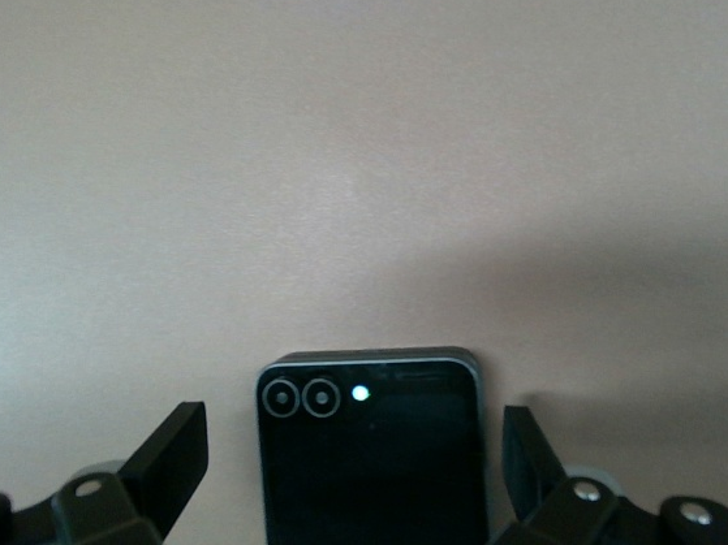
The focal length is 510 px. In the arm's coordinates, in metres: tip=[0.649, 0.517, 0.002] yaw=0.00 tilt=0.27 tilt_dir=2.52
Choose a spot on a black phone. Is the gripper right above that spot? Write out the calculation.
Black phone: pixel (373, 448)
Going straight down, the gripper lands at: (359, 418)
Offset right in the image ≈ 0.006 m
Offset up in the image ≈ -0.007 m
Image right, in the arm's axes = (cos(yaw), sin(yaw)) = (cos(0.00), sin(0.00)) = (1.000, 0.000)
Image up, in the arm's axes = (-sin(yaw), cos(yaw)) = (0.000, 1.000)
Move = offset right × image right + offset up × image up = 0.006 × (1.000, 0.000) + (-0.007) × (0.000, 1.000) = (0.006, -0.007) m
New position = tip + move = (0.649, 0.517) + (0.006, -0.007) = (0.655, 0.510) m
Distance to move = √(0.006² + (-0.007)²) = 0.009 m
Lined up (within 0.02 m)? 0.009 < 0.02, so yes
